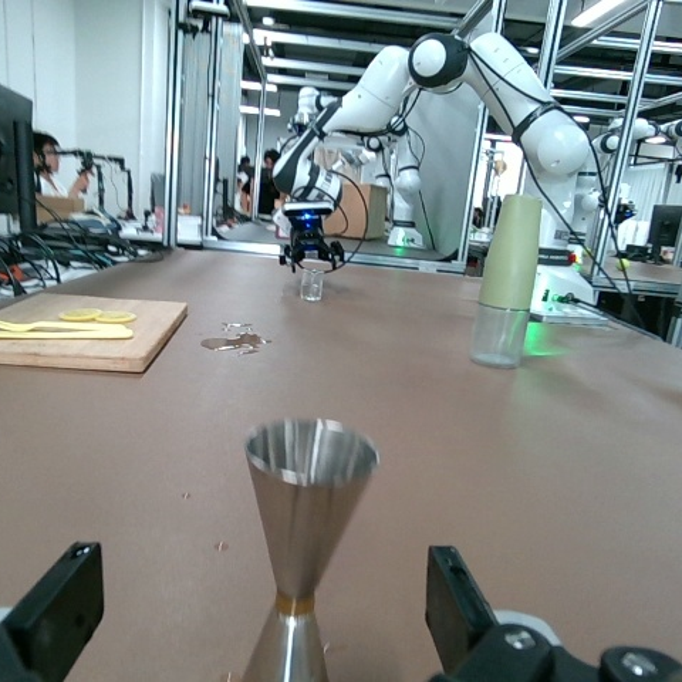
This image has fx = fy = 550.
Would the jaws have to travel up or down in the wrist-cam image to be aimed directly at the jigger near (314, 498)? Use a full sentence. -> Aiming the end effector at the jigger near (314, 498) requires, in the camera image, a move up.
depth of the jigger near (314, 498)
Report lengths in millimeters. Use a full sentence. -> The estimated depth of the jigger near (314, 498) from the camera is 178mm.
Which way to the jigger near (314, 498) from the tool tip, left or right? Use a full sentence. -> Relative to my fingers, the jigger near (314, 498) is on my right.
